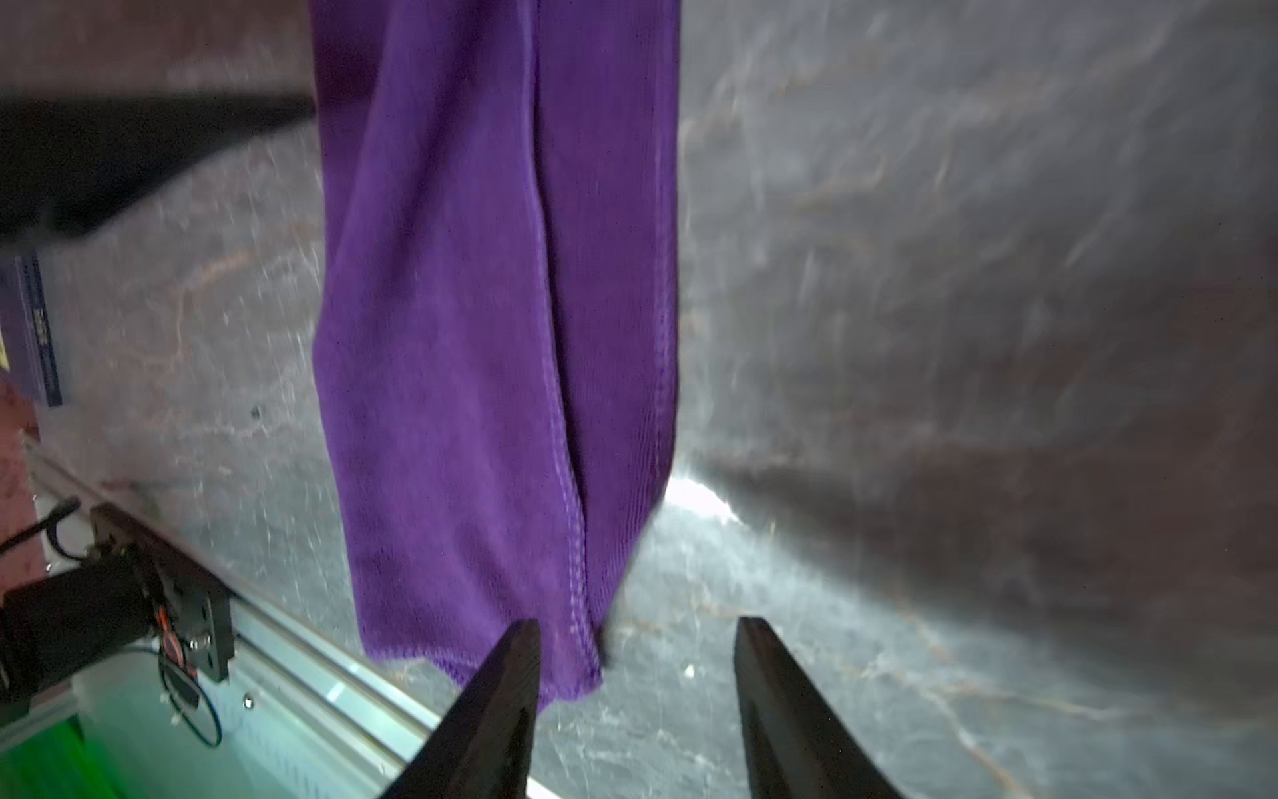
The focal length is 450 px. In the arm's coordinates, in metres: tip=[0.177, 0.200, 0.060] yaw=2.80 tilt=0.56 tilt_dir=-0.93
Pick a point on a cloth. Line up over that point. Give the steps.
Cloth: pixel (494, 337)
Going straight down, the gripper lands at: (711, 542)
Offset right in the picture ≈ -0.079 m
Offset up in the picture ≈ 0.058 m
Picture right, in the arm's axes = (cos(yaw), sin(yaw)) = (cos(2.80), sin(2.80)) = (-0.942, 0.335)
Picture up, in the arm's axes = (-sin(yaw), cos(yaw)) = (-0.335, -0.942)
Move = offset right × picture right + offset up × picture up = -0.079 × (-0.942, 0.335) + 0.058 × (-0.335, -0.942) = (0.055, -0.081) m
Goal = tip + move = (0.177, 0.200) + (0.055, -0.081) = (0.232, 0.119) m
Distance to move = √(0.055² + (-0.081)²) = 0.098 m
Lined up before the move (within 0.02 m)? 0.098 ≥ 0.02, so no
